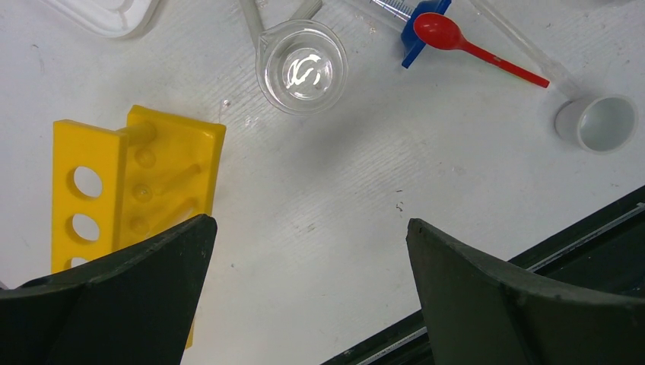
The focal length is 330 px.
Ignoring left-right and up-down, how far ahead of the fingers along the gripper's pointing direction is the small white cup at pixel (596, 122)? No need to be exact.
13cm.
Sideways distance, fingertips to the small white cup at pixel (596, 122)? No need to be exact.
Right: 23cm.
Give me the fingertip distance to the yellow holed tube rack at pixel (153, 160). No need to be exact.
19cm.
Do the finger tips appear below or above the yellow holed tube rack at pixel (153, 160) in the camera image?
Below.
